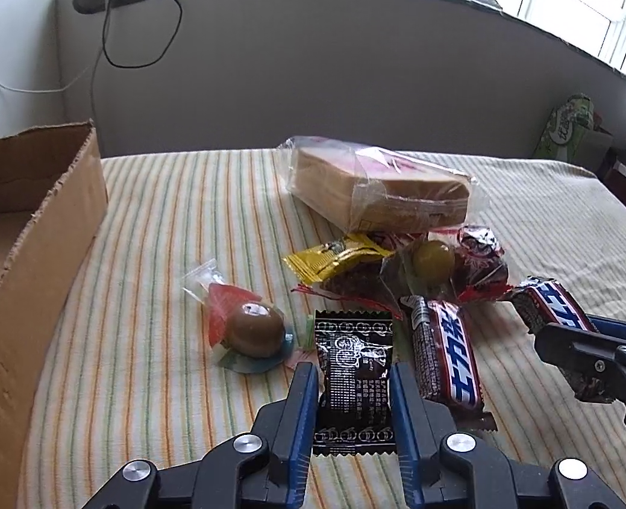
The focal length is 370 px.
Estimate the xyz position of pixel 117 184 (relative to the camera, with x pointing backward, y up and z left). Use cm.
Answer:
(-26.5, 5.8, 15.7)

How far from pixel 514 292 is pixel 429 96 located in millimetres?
665

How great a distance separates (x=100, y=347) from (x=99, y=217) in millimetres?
101

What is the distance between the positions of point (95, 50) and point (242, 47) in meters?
0.28

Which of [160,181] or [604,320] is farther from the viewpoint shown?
[160,181]

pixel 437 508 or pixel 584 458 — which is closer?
pixel 437 508

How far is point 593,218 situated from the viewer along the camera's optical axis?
32.0 cm

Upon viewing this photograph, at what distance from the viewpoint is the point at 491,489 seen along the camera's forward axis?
55mm

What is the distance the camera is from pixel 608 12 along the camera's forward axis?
118.8cm

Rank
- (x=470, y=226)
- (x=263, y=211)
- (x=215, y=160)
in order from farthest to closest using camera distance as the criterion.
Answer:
(x=215, y=160)
(x=263, y=211)
(x=470, y=226)

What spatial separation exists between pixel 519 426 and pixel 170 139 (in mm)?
708

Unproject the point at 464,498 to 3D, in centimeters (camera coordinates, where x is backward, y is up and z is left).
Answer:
(-5.9, -5.0, -3.0)

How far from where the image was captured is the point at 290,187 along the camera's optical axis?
260mm

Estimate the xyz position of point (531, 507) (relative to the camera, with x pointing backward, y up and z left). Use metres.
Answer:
(-0.054, -0.053, -0.045)

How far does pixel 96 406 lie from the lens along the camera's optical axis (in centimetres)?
13.7

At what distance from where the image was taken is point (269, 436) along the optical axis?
0.267ft

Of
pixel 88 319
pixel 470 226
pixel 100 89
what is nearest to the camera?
pixel 88 319

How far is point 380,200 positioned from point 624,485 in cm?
21.0

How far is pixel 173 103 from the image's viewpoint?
61.8 cm

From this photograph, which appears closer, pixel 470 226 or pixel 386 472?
pixel 386 472

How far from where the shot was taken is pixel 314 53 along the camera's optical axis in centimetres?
61.4

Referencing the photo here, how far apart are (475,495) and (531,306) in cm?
12.5

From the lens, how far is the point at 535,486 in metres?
0.06
